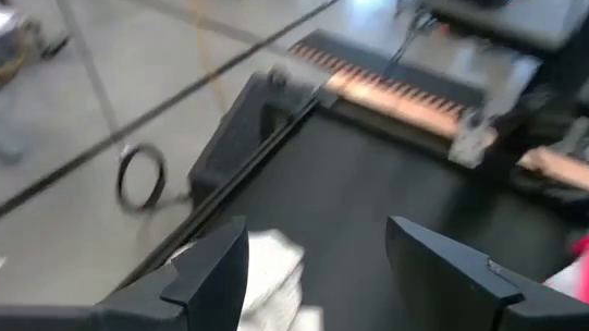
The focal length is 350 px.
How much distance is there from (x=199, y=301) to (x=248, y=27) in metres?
3.208

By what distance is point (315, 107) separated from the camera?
2.419 ft

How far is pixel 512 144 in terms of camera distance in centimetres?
60.1

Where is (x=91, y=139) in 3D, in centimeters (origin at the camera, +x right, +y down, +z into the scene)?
(-107.0, -13.5, 183.6)

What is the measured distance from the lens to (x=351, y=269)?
0.481 m

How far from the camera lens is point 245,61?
2593 mm

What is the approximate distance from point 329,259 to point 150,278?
44.3 cm

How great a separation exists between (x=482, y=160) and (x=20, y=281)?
1537mm

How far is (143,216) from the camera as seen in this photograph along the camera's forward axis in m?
1.517

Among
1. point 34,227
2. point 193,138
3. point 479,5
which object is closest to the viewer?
point 479,5

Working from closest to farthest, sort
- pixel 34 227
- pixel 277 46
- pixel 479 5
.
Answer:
pixel 479 5 → pixel 34 227 → pixel 277 46

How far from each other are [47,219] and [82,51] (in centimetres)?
151.2

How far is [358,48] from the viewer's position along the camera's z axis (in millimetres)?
2935

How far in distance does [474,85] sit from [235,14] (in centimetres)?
208.6

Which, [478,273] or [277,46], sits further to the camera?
[277,46]

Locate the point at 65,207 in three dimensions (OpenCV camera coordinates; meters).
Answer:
(-0.998, 0.183, 1.502)

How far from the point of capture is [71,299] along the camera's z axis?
1.216 m

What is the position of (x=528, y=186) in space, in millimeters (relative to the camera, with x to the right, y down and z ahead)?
(411, 37, 622)

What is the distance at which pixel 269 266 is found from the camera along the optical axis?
430mm

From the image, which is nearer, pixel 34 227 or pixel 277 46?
pixel 34 227

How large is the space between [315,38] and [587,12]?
8.717 feet

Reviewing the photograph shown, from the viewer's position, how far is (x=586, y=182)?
648 millimetres
